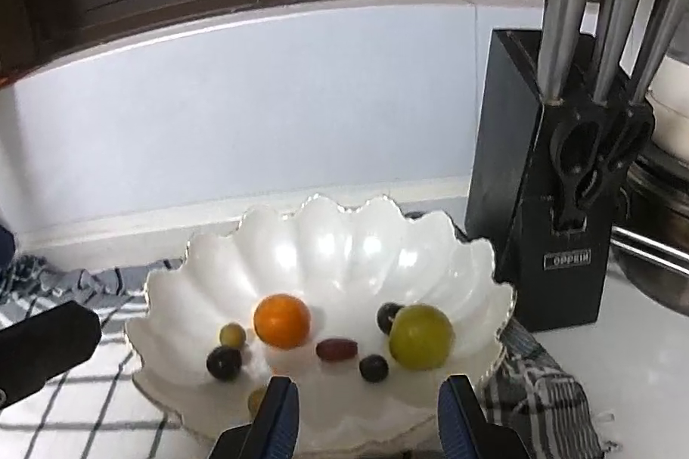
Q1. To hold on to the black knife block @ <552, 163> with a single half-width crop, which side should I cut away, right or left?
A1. left

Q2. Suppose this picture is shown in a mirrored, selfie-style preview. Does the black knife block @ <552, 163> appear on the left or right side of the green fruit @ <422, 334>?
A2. left

